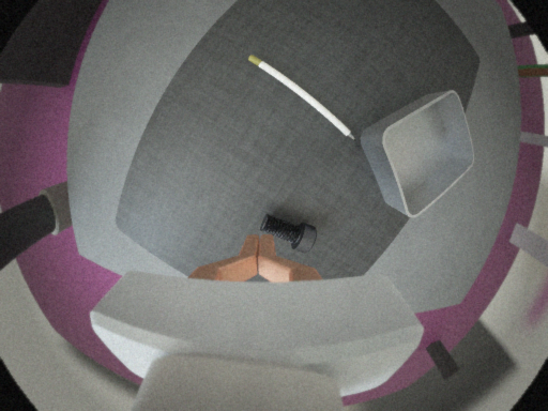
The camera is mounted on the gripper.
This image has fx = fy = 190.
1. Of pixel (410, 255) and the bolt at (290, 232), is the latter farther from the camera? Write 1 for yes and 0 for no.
0
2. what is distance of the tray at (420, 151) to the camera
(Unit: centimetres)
19.1 cm
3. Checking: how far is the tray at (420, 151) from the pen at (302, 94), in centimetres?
16.3 cm
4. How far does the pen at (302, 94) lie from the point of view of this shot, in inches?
6.6 in
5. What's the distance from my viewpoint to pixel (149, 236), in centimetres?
21.6 cm
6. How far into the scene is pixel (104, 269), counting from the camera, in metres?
1.026 m
